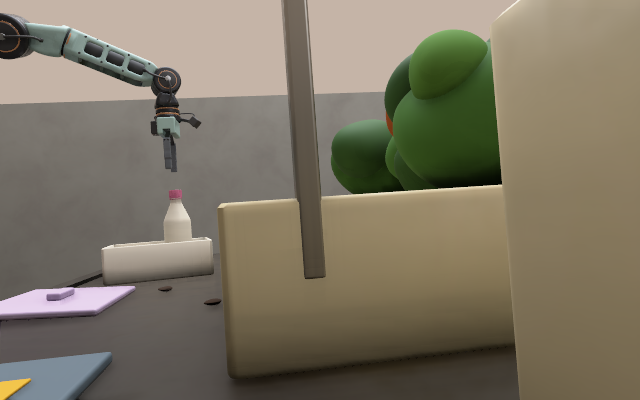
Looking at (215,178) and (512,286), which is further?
(215,178)

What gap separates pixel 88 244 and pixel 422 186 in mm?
2270

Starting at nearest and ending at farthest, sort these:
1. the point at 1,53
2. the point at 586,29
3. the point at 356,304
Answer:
the point at 586,29 → the point at 356,304 → the point at 1,53

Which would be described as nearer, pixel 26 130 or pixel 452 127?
pixel 452 127

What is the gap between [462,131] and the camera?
52.5cm

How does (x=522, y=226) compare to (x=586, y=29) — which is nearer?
(x=586, y=29)

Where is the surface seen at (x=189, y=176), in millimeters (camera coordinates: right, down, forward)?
(-747, -135, 2666)

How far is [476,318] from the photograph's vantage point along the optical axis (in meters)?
0.423

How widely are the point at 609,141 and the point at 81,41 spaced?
1297mm

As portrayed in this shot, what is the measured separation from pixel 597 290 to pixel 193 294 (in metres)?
0.817

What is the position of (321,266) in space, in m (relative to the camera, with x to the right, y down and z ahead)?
(0.001, 0.057, 0.403)

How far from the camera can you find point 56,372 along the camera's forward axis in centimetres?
41.8

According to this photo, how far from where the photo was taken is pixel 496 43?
20.5 cm

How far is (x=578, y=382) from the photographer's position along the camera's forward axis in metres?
0.167

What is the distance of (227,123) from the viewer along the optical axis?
2.709 m

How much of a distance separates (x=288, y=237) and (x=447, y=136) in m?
0.243

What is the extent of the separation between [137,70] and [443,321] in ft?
3.638

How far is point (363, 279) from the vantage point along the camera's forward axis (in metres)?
0.409

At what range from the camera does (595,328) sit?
0.515 feet

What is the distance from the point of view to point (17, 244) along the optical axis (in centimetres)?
251.8

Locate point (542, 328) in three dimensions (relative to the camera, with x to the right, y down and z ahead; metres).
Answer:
(0.089, 0.051, 0.186)

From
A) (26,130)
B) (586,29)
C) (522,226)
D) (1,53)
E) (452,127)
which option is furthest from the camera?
(26,130)

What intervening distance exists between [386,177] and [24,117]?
7.715 feet
